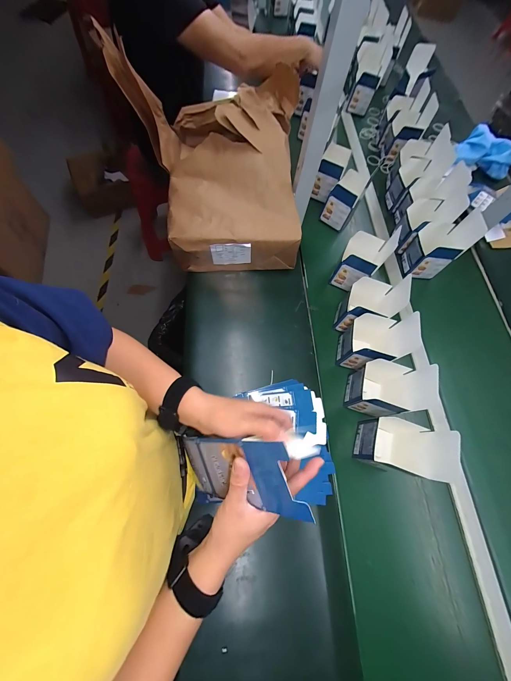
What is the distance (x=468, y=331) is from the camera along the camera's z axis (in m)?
0.716

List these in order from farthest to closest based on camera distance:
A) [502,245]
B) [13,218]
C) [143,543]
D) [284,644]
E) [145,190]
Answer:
[145,190] > [13,218] > [502,245] > [284,644] > [143,543]

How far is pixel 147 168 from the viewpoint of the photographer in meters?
1.498

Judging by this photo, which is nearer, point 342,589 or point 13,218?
point 342,589

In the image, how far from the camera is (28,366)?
0.181 metres

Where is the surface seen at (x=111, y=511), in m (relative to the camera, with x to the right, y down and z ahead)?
(-0.108, 0.129, 0.194)

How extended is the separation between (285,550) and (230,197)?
0.770 m

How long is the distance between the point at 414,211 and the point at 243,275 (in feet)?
1.603

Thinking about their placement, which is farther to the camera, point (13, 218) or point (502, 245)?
point (13, 218)

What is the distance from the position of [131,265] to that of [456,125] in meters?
1.649

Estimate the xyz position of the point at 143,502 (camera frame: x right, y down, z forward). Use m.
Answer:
(-0.099, 0.143, 0.227)

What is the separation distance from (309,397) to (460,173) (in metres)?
0.702

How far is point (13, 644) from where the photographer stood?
13.2 centimetres

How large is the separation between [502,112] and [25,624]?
2.680 metres

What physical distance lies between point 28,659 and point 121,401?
144mm

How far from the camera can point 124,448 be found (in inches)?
8.34

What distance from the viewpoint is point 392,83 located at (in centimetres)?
98.3

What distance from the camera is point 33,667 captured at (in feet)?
0.441

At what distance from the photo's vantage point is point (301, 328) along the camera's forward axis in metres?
0.649

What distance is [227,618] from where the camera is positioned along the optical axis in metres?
0.442

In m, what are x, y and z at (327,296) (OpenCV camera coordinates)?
(0.196, -0.118, 0.694)

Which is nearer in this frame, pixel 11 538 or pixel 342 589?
pixel 11 538

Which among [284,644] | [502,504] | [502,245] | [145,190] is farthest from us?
[145,190]
